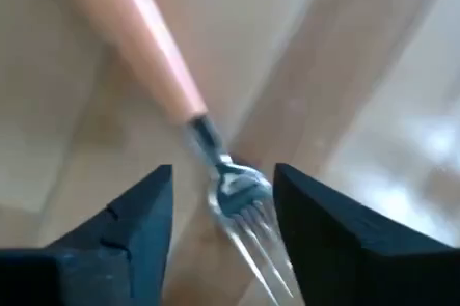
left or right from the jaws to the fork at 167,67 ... Left.
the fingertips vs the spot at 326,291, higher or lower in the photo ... Higher.
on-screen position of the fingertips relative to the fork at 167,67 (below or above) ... Below.
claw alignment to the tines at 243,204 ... Right 0.3 in; down 0.9 in.
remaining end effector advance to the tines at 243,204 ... 0.8 in.
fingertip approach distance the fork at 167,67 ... 0.3 in.
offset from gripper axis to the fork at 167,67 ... Left 0.8 in; up 1.4 in.
